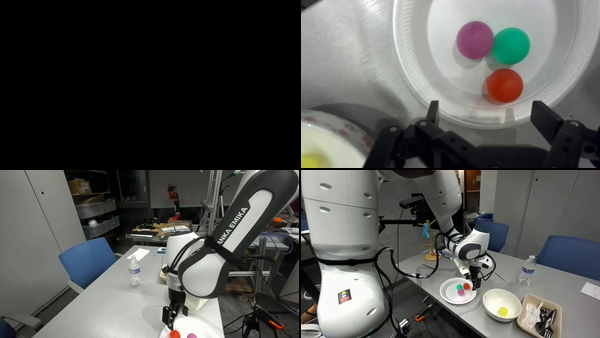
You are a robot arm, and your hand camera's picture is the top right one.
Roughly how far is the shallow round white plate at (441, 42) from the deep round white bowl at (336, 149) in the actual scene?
Around 18.0 cm.

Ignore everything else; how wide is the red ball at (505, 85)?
Around 4.0 cm.

